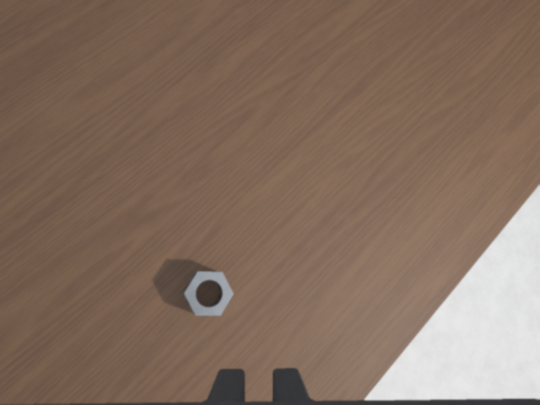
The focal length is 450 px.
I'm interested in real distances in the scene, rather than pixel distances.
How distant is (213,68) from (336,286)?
0.254 meters

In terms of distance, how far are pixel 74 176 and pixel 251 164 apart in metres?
0.165

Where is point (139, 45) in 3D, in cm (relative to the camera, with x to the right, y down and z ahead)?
(-12.6, -15.2, 43.5)

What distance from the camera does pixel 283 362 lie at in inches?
17.08

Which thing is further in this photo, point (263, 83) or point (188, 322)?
point (263, 83)

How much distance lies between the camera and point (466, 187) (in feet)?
1.715

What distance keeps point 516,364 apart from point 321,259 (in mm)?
1277

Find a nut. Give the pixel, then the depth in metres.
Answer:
(220, 299), 0.408 metres

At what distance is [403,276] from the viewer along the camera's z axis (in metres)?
0.484

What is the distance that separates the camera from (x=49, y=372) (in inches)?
14.79

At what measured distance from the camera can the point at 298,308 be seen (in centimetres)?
44.5

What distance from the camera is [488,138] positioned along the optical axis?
0.542m

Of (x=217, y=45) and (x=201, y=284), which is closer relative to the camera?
(x=201, y=284)

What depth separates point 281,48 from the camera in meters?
0.479

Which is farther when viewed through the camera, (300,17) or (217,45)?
(300,17)

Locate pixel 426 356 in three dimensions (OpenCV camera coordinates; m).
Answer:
(0.461, 0.454, 1.323)

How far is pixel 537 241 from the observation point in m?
1.500

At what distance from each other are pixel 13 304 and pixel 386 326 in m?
0.352
